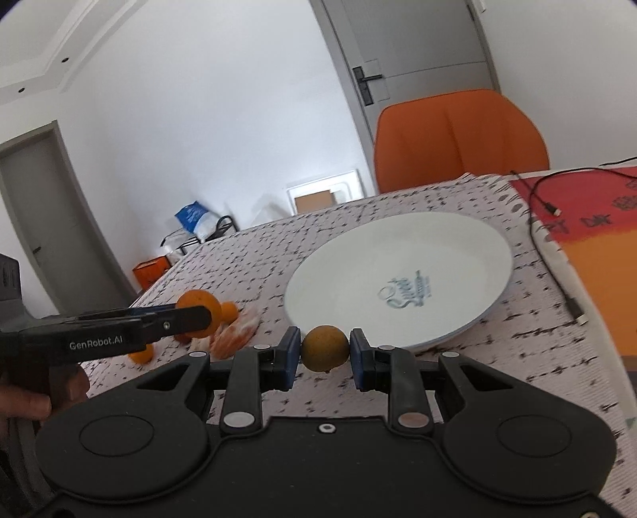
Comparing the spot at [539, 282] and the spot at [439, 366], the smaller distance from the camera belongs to the spot at [439, 366].
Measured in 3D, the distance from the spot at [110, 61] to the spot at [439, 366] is 112 inches.
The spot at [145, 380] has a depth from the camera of 3 inches.
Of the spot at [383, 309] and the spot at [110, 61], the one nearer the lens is the spot at [383, 309].
